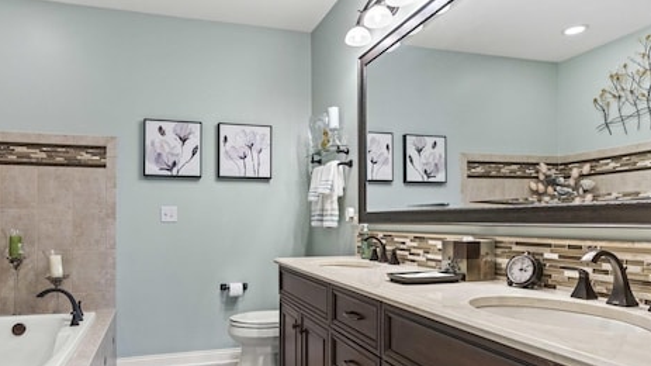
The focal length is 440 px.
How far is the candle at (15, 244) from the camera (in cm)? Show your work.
Edges: (15, 230), (15, 258)
True size ≈ 18.1 cm
Size in the image = 258 - 230 = 28 px
Depth = focal length × true size / size in the image = 440 × 18.1 / 28 = 284.4 cm
